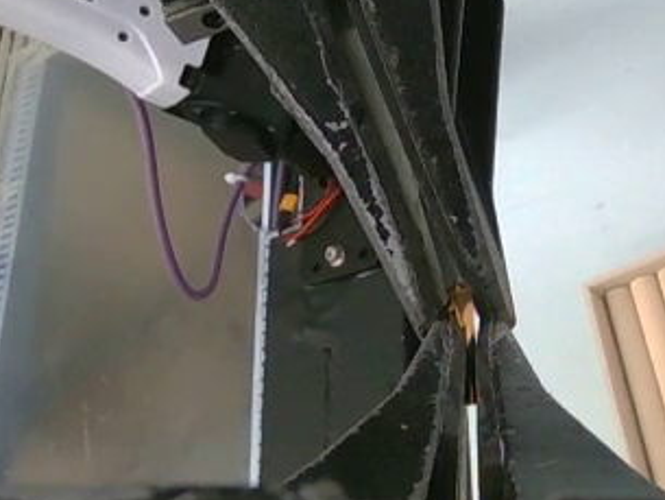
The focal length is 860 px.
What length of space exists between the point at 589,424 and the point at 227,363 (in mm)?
288

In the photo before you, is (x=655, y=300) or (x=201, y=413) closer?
(x=655, y=300)

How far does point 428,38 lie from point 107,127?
2.463 feet

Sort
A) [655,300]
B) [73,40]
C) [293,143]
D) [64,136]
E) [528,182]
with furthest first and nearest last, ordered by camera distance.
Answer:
[64,136]
[293,143]
[528,182]
[73,40]
[655,300]

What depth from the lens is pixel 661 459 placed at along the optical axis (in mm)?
387

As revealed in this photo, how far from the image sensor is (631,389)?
16.06 inches

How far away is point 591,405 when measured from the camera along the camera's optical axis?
433mm

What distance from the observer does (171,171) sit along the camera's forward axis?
0.751 meters

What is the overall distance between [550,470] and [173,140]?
0.708 m

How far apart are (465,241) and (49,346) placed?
2.330ft

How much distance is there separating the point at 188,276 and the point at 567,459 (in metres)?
0.624

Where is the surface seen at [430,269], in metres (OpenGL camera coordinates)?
(0.017, -0.003, -0.146)

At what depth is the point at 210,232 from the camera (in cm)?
68.9

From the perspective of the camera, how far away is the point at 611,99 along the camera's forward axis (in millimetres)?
479

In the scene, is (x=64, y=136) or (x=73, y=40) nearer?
(x=73, y=40)

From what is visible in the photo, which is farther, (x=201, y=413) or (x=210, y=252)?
(x=210, y=252)

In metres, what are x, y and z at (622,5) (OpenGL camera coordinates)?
(0.174, 0.148, -0.493)

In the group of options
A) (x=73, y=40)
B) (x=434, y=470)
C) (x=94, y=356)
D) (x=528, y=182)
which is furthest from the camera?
(x=94, y=356)

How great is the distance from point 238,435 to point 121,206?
10.96 inches

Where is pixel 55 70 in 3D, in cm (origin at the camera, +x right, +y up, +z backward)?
(-28.6, 18.8, -95.2)

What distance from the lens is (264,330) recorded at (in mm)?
611

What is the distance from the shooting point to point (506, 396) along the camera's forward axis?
10.3 centimetres

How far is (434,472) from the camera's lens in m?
0.082
